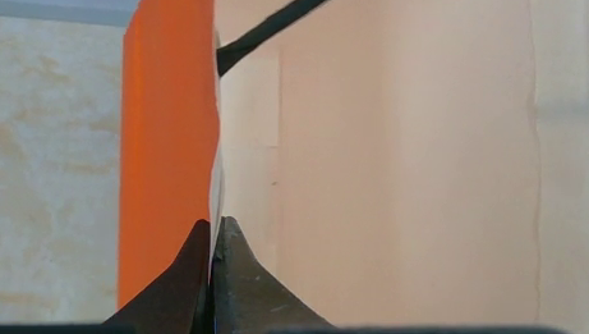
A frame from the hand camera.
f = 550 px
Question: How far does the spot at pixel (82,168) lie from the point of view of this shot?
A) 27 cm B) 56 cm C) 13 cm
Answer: B

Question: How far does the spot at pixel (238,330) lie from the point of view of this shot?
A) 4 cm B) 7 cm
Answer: B

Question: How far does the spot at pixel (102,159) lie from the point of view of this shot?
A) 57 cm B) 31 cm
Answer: A

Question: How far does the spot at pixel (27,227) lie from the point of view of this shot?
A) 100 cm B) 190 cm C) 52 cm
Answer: C

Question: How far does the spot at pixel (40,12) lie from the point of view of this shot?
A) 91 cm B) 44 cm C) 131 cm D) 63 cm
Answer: D

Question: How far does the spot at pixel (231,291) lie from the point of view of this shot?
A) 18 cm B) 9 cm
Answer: B

